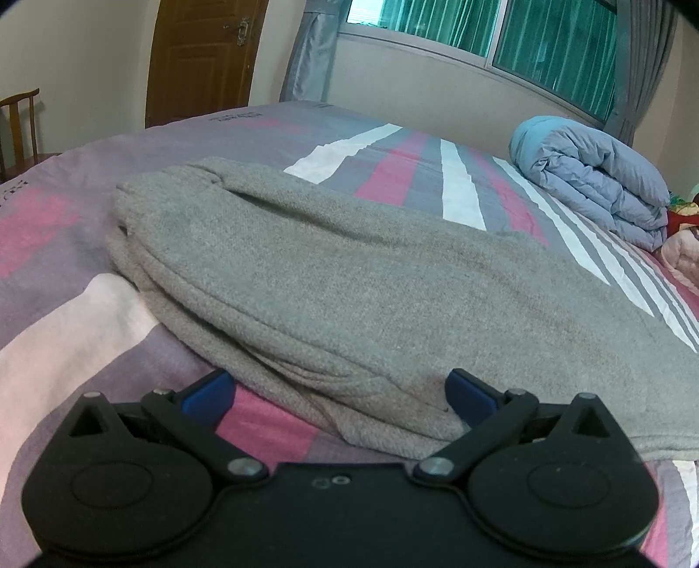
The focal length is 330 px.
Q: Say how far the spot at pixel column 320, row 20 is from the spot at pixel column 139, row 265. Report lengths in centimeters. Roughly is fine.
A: Roughly 159 cm in a straight line.
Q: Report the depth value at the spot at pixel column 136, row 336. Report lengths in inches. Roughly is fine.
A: Estimated at 5 in.
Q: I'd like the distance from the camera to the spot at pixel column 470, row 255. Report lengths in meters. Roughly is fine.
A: Its depth is about 0.23 m.
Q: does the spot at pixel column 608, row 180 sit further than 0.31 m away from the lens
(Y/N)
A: Y
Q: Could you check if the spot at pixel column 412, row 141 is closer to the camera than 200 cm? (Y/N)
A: Y
